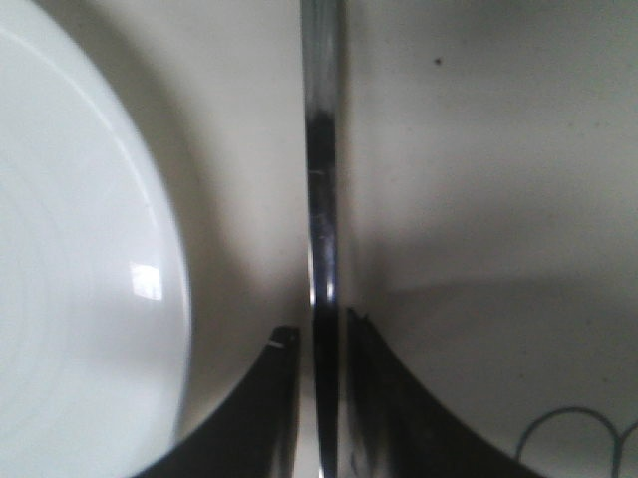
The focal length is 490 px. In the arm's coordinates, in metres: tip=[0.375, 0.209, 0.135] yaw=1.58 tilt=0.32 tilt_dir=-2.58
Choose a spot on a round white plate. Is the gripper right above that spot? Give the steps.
Round white plate: at (96, 314)
Going straight down, the gripper lands at: (334, 348)
Offset right in the picture ≈ -0.064 m
Offset up in the picture ≈ 0.009 m
Picture right, in the arm's axes = (cos(yaw), sin(yaw)) = (cos(1.58), sin(1.58)) = (-0.009, 1.000)
Picture up, in the arm's axes = (-sin(yaw), cos(yaw)) = (-1.000, -0.009)
Move = offset right * picture right + offset up * picture up = -0.064 * (-0.009, 1.000) + 0.009 * (-1.000, -0.009) = (-0.008, -0.064) m
New position = tip + move = (0.375, 0.209) + (-0.008, -0.064) = (0.367, 0.145) m
Length of the move = sqrt((-0.008)^2 + (-0.064)^2) = 0.064 m
Lined up (within 0.02 m)? 0.064 >= 0.02, so no
